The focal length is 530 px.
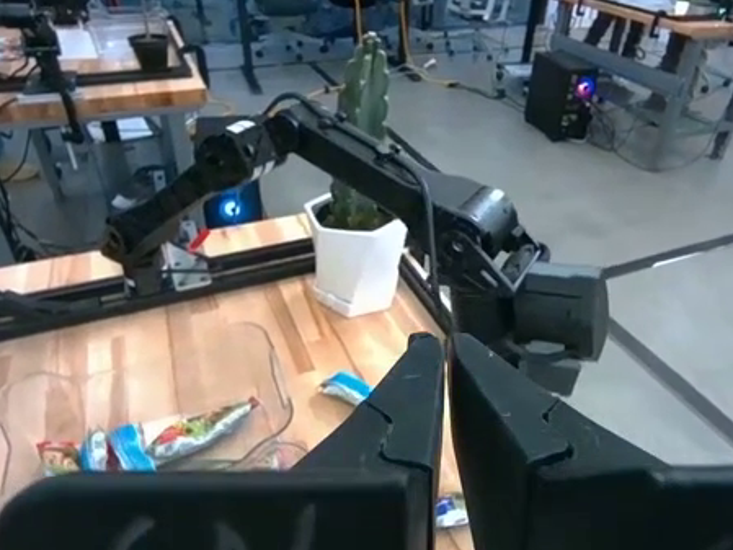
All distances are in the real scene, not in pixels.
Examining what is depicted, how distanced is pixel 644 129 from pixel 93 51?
10.358 ft

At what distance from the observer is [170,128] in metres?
1.780

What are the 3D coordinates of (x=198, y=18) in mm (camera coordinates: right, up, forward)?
(-1413, 2168, 4565)

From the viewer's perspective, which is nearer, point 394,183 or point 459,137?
point 394,183

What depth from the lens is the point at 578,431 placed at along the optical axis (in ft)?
0.213

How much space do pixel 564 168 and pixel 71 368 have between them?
3021 mm

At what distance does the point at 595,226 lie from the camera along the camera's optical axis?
2.619m

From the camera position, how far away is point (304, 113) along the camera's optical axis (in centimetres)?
48.4

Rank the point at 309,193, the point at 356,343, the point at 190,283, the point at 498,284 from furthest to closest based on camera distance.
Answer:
1. the point at 309,193
2. the point at 190,283
3. the point at 356,343
4. the point at 498,284

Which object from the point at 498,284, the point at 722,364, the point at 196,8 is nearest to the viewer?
the point at 498,284

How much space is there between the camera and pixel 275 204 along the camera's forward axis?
8.966 feet

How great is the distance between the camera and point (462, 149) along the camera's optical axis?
3386 mm

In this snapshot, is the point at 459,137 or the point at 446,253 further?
the point at 459,137

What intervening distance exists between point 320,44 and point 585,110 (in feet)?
8.883

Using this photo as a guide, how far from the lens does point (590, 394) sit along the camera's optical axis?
173.8 centimetres

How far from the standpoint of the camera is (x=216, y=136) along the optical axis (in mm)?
511

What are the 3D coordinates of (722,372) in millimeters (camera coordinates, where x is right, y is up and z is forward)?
(1274, -351, 1808)

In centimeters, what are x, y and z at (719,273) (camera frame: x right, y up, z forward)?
(160.2, 0.7, 229.1)

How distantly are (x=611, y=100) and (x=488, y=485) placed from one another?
384.7cm

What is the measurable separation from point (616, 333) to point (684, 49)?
194.7 cm

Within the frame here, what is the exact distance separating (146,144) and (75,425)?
8.157ft

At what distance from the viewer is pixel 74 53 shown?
1.779 m

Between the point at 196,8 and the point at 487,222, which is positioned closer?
the point at 487,222
